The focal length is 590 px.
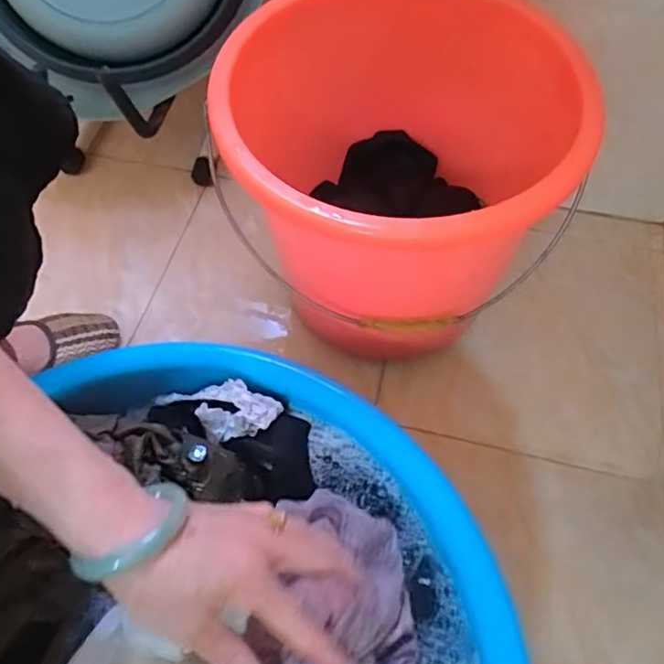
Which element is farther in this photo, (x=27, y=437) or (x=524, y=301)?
(x=524, y=301)

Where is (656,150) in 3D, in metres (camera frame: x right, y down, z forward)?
(0.391, -0.222, 0.688)

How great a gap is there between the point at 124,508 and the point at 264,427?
14.5 centimetres

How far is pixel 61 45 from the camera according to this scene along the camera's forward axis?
0.67 m

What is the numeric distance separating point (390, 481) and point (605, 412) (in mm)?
314

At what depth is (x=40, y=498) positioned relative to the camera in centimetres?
31.8

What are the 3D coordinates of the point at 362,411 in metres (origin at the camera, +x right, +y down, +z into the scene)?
(0.024, 0.059, 0.471)

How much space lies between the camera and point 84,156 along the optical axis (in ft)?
2.68

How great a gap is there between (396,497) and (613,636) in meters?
0.27

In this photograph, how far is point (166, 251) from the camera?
758 mm

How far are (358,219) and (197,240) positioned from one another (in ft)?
1.40

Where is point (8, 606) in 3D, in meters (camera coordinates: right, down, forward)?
(-0.208, 0.173, 0.397)

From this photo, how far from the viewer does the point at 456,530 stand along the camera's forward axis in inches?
17.34

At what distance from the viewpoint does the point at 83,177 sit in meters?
0.81

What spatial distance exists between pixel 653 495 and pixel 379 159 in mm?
456

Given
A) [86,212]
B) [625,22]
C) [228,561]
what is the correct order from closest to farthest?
[228,561] < [625,22] < [86,212]

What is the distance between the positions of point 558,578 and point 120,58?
74.0cm

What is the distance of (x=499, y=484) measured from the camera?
0.62 m

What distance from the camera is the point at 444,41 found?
20.37 inches

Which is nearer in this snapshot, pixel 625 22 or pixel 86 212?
pixel 625 22

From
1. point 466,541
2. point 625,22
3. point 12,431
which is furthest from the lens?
point 625,22

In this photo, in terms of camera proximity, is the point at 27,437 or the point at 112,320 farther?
the point at 112,320

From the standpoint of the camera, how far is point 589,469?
618mm
